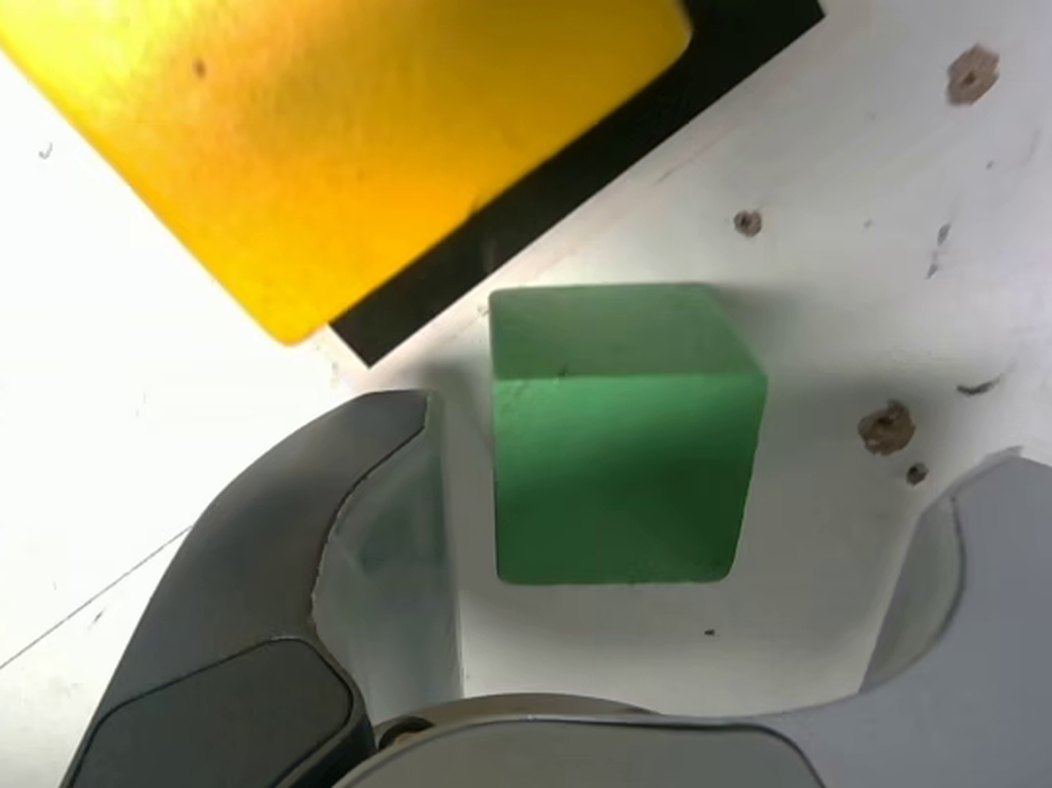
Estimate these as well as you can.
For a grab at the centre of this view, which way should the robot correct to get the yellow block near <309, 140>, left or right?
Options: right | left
left
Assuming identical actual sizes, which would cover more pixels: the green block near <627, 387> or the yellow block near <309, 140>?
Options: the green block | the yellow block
the yellow block
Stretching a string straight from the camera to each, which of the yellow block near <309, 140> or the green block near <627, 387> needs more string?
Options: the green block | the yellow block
the green block
